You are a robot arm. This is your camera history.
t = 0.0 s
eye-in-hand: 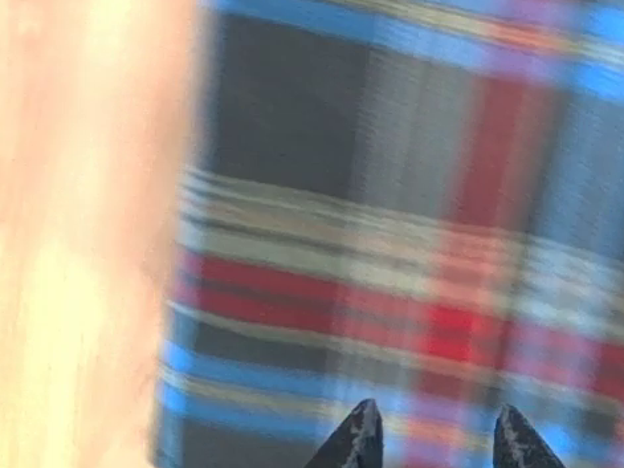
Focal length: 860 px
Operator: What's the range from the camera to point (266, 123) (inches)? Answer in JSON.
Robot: {"answer_in": 9.3}
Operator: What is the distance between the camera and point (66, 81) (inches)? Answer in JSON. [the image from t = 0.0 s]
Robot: {"answer_in": 9.9}
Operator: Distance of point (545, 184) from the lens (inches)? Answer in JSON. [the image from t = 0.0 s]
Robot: {"answer_in": 8.8}
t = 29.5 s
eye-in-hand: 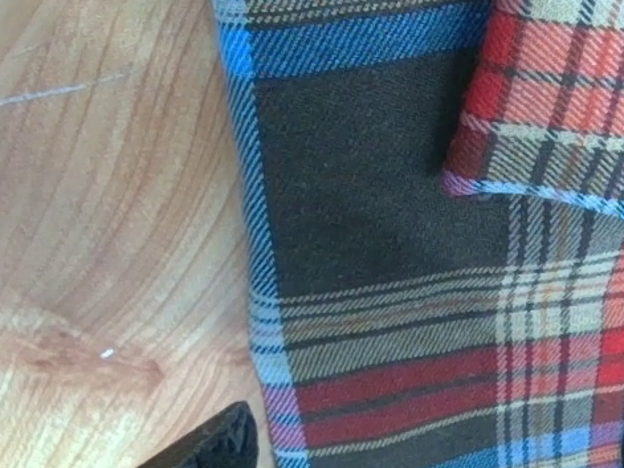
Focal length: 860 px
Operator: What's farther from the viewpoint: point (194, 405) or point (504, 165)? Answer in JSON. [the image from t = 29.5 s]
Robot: {"answer": "point (194, 405)"}
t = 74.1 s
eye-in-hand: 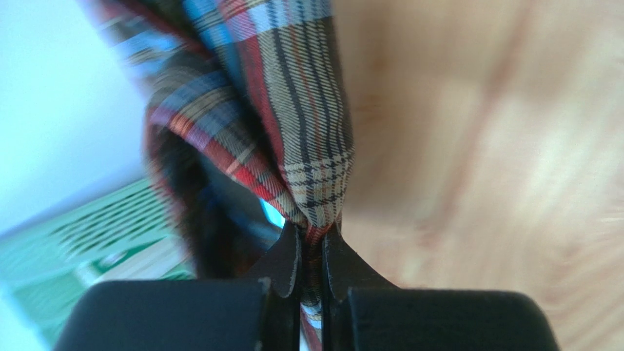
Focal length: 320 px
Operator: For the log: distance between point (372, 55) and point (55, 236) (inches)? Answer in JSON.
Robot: {"answer_in": 18.0}
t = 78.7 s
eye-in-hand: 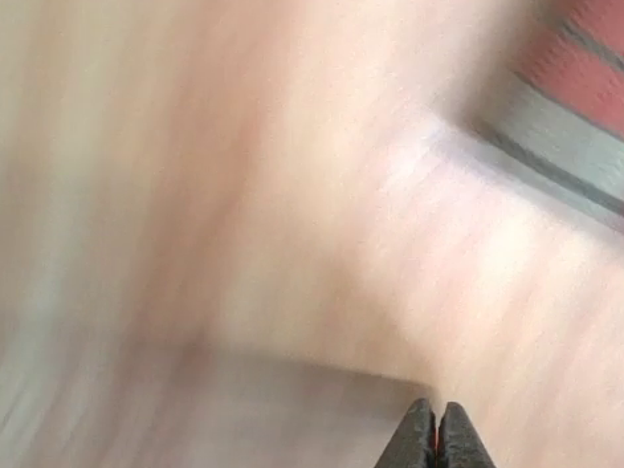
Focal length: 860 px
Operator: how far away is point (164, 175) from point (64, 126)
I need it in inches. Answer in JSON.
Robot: {"answer_in": 0.6}
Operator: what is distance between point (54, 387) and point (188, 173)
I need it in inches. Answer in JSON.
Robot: {"answer_in": 1.6}
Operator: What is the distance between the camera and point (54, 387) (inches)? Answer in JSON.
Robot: {"answer_in": 5.4}
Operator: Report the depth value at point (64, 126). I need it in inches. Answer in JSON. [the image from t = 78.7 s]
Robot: {"answer_in": 4.7}
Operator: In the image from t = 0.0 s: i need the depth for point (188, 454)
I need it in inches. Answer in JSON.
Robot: {"answer_in": 10.7}
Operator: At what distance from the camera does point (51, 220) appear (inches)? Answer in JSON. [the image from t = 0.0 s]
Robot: {"answer_in": 10.4}
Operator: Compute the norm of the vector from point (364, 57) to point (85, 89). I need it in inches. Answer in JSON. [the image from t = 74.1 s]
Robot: {"answer_in": 14.7}
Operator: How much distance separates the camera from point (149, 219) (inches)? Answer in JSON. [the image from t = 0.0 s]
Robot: {"answer_in": 10.1}
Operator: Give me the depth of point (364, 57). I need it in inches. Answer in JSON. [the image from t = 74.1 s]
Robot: {"answer_in": 11.2}
